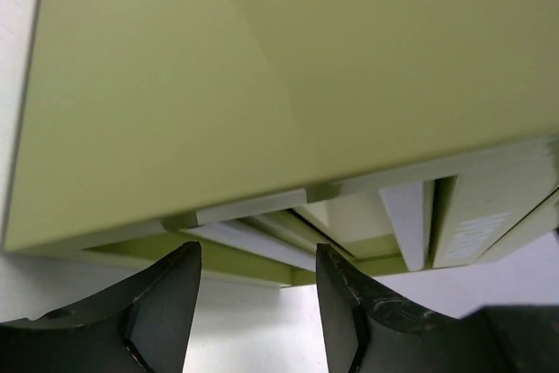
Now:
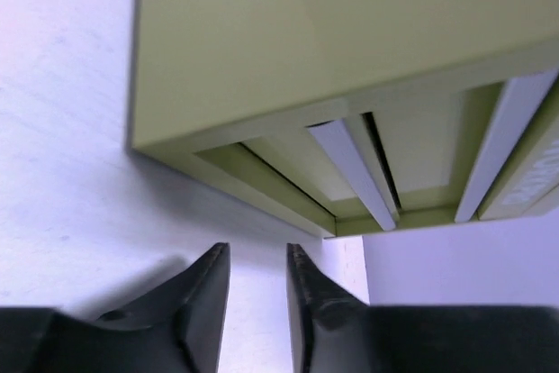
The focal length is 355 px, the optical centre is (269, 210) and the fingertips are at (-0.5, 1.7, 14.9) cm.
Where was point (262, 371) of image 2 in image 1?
out of view
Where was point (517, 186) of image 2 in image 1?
[448, 248]
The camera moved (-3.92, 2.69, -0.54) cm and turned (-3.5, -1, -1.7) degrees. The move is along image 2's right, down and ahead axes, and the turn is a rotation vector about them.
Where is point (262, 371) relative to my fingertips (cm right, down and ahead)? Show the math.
Same point in image 1: out of view, so can't triangulate
Estimated depth ~ 20.6 cm
Right of the camera = (x - centre x) * depth / focal length = (262 - 269) * 20.6 / 355 = -0.4 cm
Down from the camera = (y - centre y) * depth / focal length = (371 - 210) * 20.6 / 355 = 9.3 cm
Offset = (right, down, depth) - fingertips = (-0.4, 9.3, 20.6) - (-0.5, 1.7, 14.9) = (0.1, 7.6, 5.7) cm
Would the fingertips close on that exact spot? no
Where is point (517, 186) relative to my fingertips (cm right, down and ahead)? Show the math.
Same point in image 1: (448, 248)
Lens distortion: small
Without the rotation = (448, 248) rotated by (3.5, 1, 1.7) degrees = (454, 232)
Parallax in x = 454 - 517 = -63 px
Pixels from centre = 454 - 269 = 185 px
Depth = (focal length * move right - pixels from centre * move ahead) / parallax = (355 * (-3.92) - 185 * (-0.54)) / (-63) = (-1391.6 - (-99.9)) / (-63) = -1291.7 / (-63) = 20.5 cm
Right of the camera ~ 14.5 cm
Down from the camera ~ -1.4 cm
Offset = (right, down, depth) - fingertips = (14.5, -1.4, 20.5) - (-0.5, 1.7, 14.9) = (15.0, -3.1, 5.6) cm
Would the fingertips close on that exact spot? no
